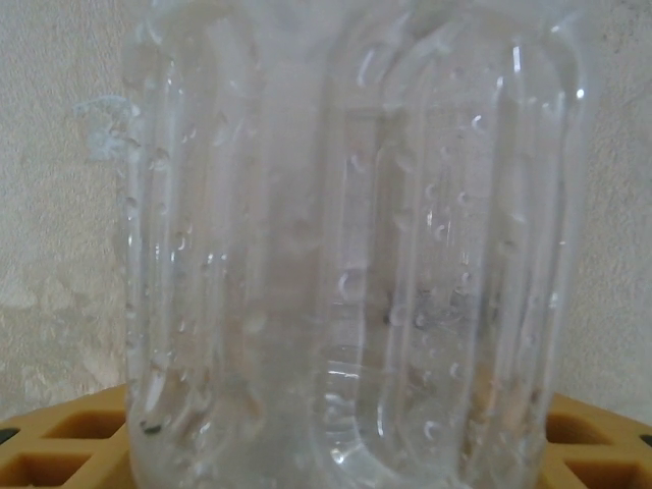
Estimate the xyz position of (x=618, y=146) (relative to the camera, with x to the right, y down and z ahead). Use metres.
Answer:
(0.064, -0.021, 0.086)

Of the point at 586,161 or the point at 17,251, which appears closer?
the point at 586,161

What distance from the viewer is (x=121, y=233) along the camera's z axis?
105 mm

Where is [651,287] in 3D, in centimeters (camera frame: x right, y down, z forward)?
(7.2, 1.0, 8.7)

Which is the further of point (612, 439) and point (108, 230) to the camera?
point (108, 230)

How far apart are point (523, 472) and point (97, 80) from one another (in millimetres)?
124

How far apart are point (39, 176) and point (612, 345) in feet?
0.49

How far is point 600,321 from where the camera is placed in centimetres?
8.9

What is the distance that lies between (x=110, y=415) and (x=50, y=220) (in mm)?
64

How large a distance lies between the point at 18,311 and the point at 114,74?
0.231 ft

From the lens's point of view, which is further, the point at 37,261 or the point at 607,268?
the point at 37,261

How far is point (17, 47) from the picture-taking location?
10.7 centimetres

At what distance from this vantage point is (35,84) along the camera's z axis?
10.7 cm

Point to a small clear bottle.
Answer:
[357,255]

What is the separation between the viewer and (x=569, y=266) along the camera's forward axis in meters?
0.09

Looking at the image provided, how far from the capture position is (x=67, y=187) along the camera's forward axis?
107 mm

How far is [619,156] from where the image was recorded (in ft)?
0.28

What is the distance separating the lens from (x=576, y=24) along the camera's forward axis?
0.09 metres
